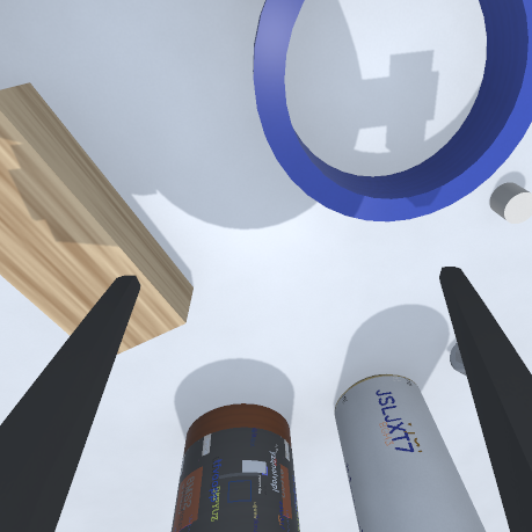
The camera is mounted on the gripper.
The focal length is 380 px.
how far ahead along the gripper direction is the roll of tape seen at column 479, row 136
47 millimeters

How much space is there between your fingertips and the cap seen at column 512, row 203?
103 millimeters

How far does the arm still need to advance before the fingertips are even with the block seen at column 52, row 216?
15 millimeters

